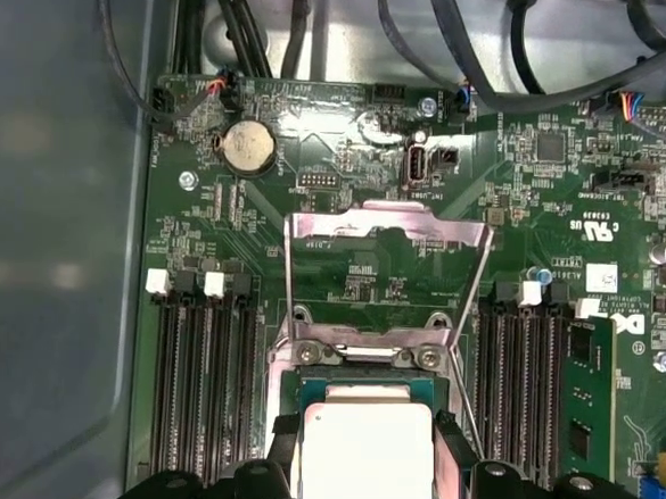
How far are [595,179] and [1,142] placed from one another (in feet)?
0.656

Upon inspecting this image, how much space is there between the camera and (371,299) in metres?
0.179

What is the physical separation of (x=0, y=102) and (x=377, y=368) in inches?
5.15

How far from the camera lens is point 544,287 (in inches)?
6.57

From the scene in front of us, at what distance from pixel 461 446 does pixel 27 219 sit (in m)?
0.131

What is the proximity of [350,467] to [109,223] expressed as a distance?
11.5cm

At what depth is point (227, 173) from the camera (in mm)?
181

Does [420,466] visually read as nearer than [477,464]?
No

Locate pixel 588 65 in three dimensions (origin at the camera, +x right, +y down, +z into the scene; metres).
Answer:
(0.115, -0.083, 0.199)

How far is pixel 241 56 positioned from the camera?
0.194 meters

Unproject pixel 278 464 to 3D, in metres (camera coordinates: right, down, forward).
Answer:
(-0.013, 0.051, 0.107)

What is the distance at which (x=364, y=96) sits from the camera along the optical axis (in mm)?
184

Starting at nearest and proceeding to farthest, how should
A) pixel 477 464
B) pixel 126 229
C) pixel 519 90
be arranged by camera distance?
1. pixel 477 464
2. pixel 126 229
3. pixel 519 90

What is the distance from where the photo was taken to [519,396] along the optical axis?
0.174m

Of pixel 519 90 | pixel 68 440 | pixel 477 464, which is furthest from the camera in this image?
pixel 519 90

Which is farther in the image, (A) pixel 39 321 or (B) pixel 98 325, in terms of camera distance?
(B) pixel 98 325

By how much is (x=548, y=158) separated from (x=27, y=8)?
0.179m

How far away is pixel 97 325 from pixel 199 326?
0.118 ft

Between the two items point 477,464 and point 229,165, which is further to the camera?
point 229,165

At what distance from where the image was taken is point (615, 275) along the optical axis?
0.593 ft

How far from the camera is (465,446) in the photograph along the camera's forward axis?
5.04 inches

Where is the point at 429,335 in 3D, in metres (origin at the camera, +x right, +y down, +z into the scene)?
(0.038, 0.034, 0.176)

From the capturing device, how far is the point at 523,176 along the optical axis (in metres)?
0.183
